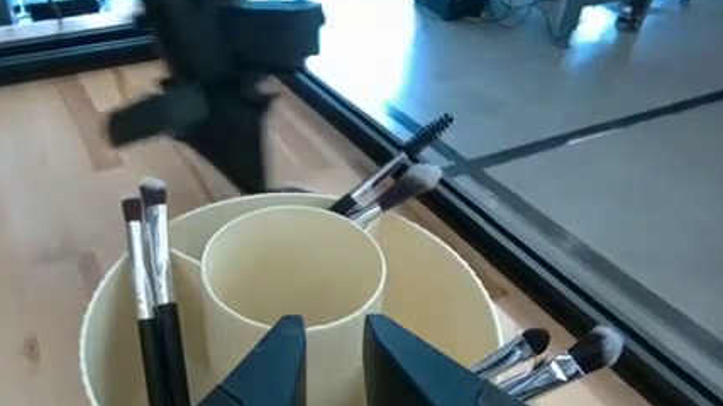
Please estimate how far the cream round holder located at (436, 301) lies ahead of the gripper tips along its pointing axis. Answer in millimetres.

111 mm

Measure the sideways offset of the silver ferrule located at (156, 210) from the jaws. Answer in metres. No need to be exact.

left 0.07 m

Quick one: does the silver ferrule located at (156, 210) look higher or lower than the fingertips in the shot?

higher

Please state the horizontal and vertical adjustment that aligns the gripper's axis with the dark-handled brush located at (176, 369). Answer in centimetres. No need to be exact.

left 5 cm and down 6 cm

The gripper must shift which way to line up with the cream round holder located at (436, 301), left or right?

right

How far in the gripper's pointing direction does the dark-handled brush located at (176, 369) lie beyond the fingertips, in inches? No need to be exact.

3 in

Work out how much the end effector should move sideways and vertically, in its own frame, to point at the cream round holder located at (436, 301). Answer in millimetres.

right 49 mm and down 46 mm

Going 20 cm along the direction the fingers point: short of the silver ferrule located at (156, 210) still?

no

